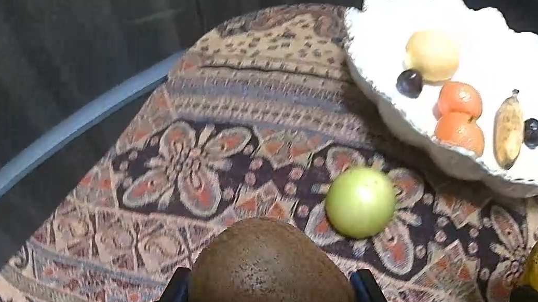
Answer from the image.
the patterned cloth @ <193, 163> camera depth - 24.9 cm
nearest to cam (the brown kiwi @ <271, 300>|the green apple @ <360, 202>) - the brown kiwi
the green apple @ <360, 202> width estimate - 4.7 cm
